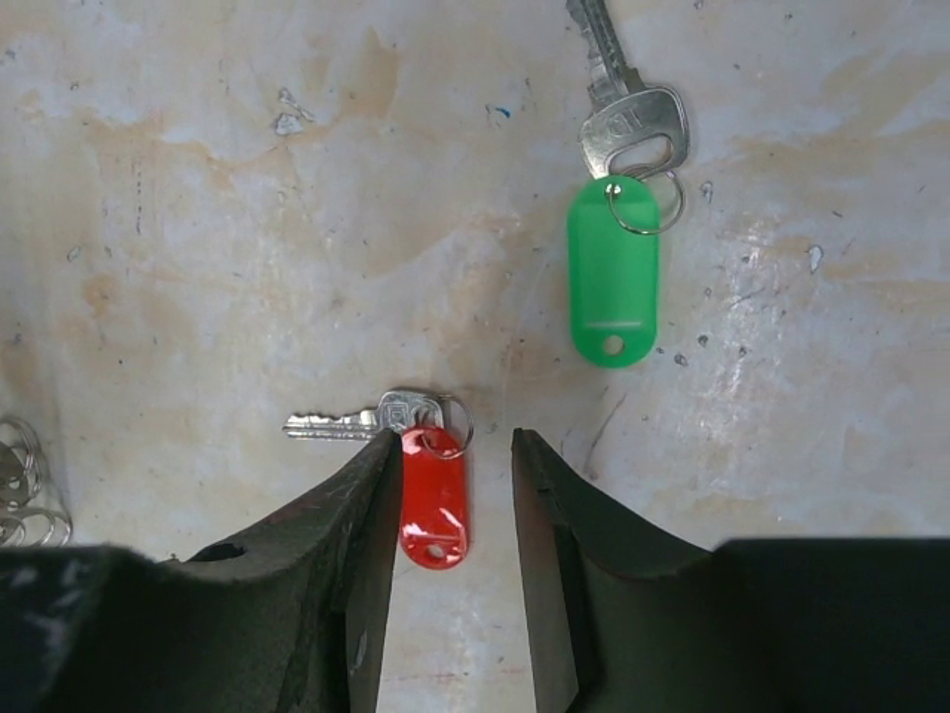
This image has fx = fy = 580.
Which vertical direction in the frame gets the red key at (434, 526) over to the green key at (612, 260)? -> up
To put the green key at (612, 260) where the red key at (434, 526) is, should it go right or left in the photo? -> left
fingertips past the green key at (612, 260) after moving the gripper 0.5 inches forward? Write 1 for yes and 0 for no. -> 0
